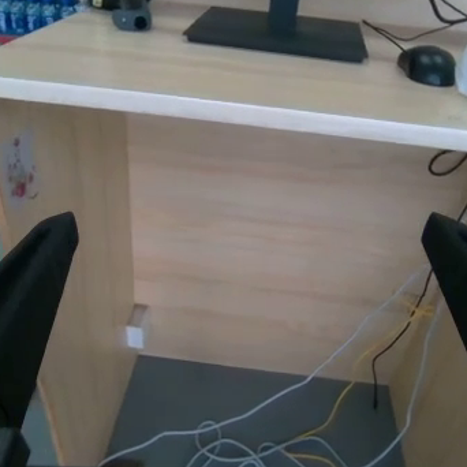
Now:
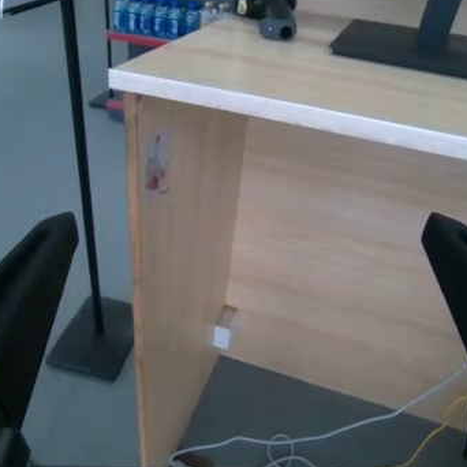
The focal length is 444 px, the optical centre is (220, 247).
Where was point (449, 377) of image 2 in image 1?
[352, 335]
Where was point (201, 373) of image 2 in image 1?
[118, 376]
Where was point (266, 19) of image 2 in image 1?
[119, 10]
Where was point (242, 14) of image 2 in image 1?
[98, 6]
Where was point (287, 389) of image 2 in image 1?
[208, 376]
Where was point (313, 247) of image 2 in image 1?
[211, 234]
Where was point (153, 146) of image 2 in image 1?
[13, 150]
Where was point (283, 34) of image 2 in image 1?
[138, 25]
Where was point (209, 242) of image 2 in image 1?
[103, 243]
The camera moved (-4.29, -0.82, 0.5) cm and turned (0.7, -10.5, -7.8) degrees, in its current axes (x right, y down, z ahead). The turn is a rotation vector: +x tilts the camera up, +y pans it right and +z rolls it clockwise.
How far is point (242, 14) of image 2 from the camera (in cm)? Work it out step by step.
Same point in image 1: (98, 6)
Lens distortion: small
With the camera's turn undone = (98, 6) rotated by (-0.7, 10.5, 7.8) degrees = (214, 11)
Shift in x = 214 - 242 = -28 px
Pixels from centre = 214 - 220 = -6 px
Depth = (focal length × move right - pixels from centre × move ahead) / shift = (444 × (-4.29) - (-6) × 0.5) / (-28) = (-1904.76 - (-3)) / (-28) = -1901.76 / (-28) = 67.9 cm
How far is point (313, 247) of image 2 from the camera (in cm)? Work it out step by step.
Same point in image 1: (211, 234)
Lens distortion: small
With the camera's turn undone = (211, 234) rotated by (-0.7, 10.5, 7.8) degrees = (294, 244)
Shift in x = 294 - 313 = -19 px
Pixels from centre = 294 - 220 = 74 px
Depth = (focal length × move right - pixels from centre × move ahead) / shift = (444 × (-4.29) - 74 × 0.5) / (-19) = (-1904.76 - 37) / (-19) = -1941.76 / (-19) = 102.2 cm
